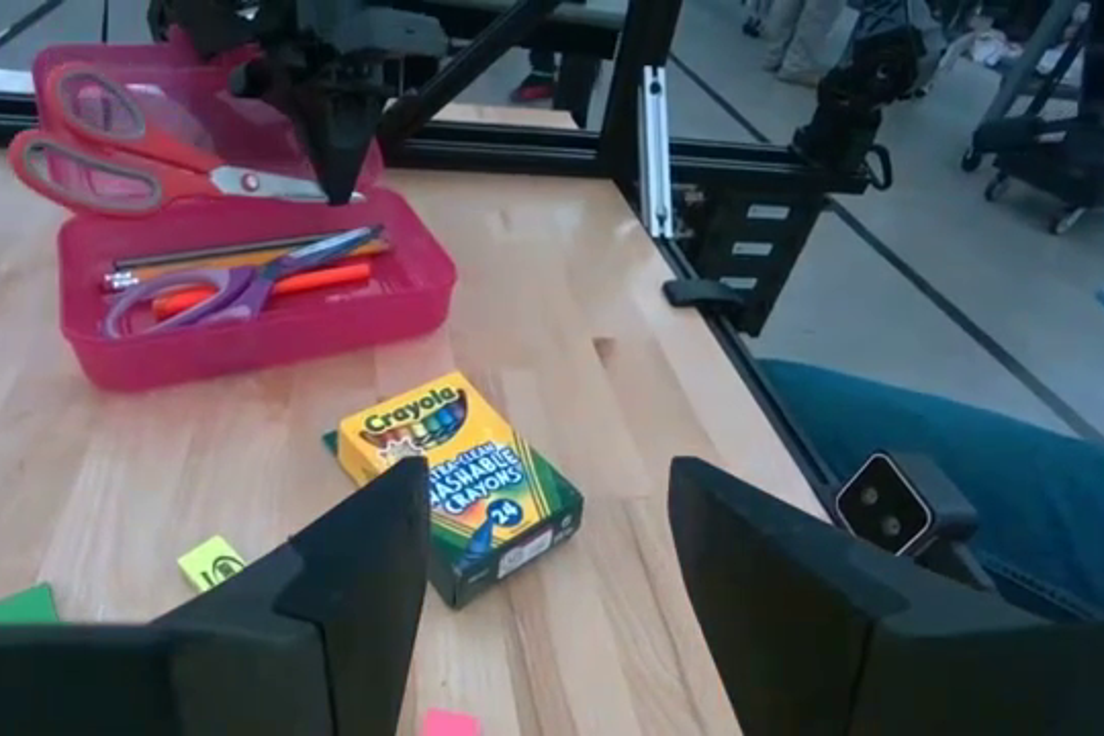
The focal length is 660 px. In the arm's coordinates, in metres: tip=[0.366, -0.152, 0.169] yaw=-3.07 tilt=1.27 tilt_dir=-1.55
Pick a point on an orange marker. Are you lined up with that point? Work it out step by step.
Orange marker: at (326, 277)
Where the gripper would land if it went straight down: below the picture
Gap right in the picture ≈ -0.101 m
Gap up in the picture ≈ 0.307 m
Picture right, in the arm's axes = (cos(yaw), sin(yaw)) = (cos(-3.07), sin(-3.07)) = (-0.997, -0.072)
Picture up, in the arm's axes = (-sin(yaw), cos(yaw)) = (0.072, -0.997)
Move = gap right * picture right + gap up * picture up = -0.101 * (-0.997, -0.072) + 0.307 * (0.072, -0.997) = (0.123, -0.299) m
Target = tip + move = (0.366, -0.152) + (0.123, -0.299) = (0.489, -0.451) m
Distance to move = sqrt(0.123^2 + (-0.299)^2) = 0.323 m
Lined up (within 0.02 m)? 0.323 >= 0.02, so no
